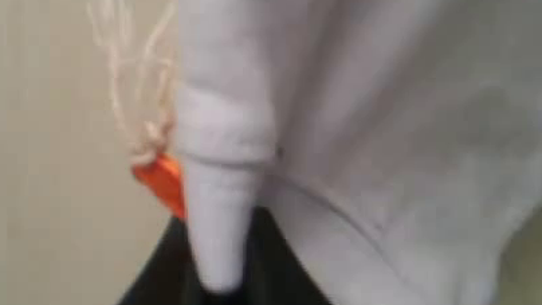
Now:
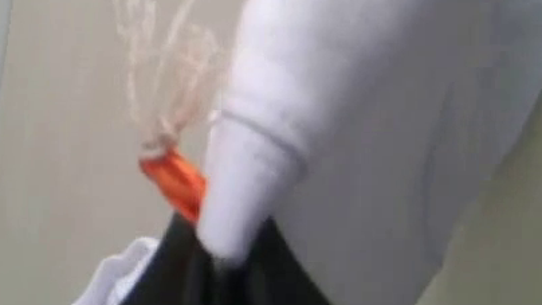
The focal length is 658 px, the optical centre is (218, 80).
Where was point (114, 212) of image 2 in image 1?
[107, 242]
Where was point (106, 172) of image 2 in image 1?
[87, 189]
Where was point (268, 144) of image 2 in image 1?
moved
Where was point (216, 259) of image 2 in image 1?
on the gripper
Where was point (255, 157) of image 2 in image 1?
moved
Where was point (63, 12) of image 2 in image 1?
out of view
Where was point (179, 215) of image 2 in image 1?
on the gripper
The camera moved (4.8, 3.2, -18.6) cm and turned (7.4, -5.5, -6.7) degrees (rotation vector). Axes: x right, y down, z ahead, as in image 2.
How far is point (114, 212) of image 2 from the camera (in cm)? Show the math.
In image 1: (107, 242)
Lens distortion: small
Without the rotation = (107, 242) rotated by (-7.4, 5.5, 6.7) degrees = (144, 322)
Disparity in y = 322 − 212 = 110 px
Pixels from centre = 322 − 80 = 242 px
Depth = (focal length × move down − pixels from centre × move ahead) ÷ disparity = (658 × 3.2 − 242 × (-18.6)) ÷ 110 = (2105.6 − (-4501.2)) ÷ 110 = 6606.8 ÷ 110 = 60.1 cm
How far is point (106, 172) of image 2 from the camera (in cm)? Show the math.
In image 1: (87, 189)
Lens distortion: small
Without the rotation = (87, 189) rotated by (-7.4, 5.5, 6.7) degrees = (132, 263)
Disparity in y = 263 − 172 = 91 px
Pixels from centre = 263 − 80 = 183 px
Depth = (focal length × move down − pixels from centre × move ahead) ÷ disparity = (658 × 3.2 − 183 × (-18.6)) ÷ 91 = (2105.6 − (-3403.8)) ÷ 91 = 5509.4 ÷ 91 = 60.5 cm
